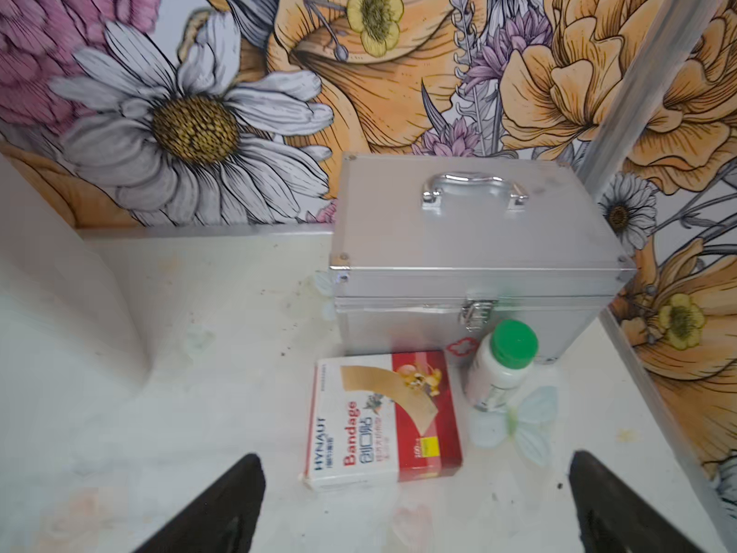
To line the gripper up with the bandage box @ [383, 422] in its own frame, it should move 0.030 meters to the left and 0.138 meters down.
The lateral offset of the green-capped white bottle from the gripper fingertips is 0.076 meters to the right.
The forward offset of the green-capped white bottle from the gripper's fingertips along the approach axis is 0.153 meters.
